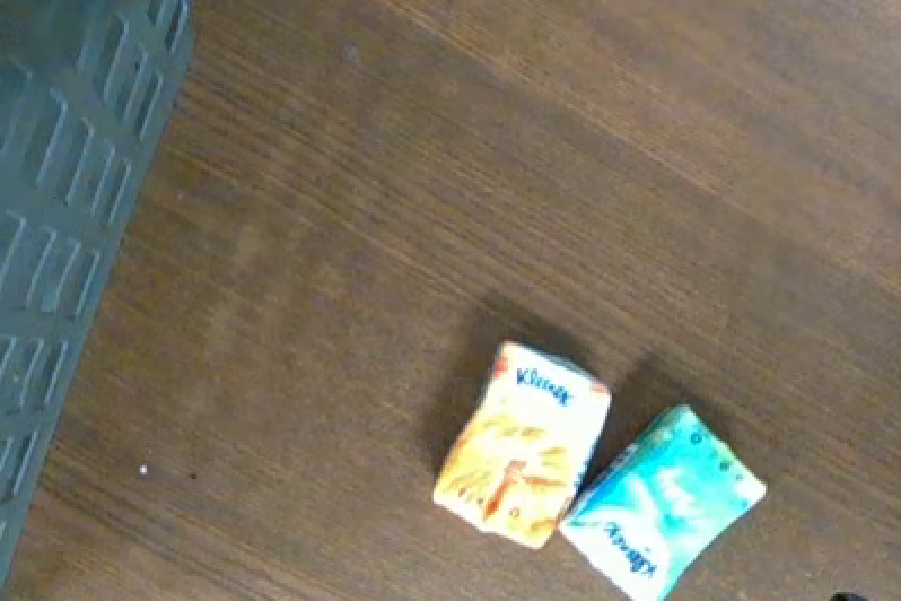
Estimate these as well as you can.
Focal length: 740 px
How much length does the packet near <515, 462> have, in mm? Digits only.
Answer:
78
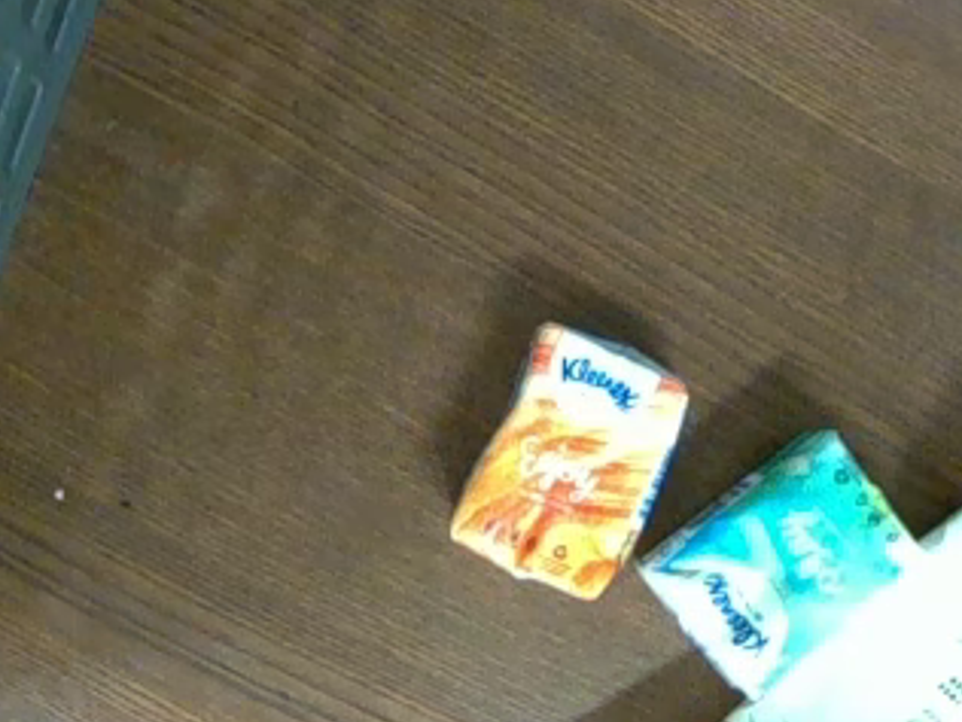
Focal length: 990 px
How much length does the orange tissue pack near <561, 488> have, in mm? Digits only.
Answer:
79
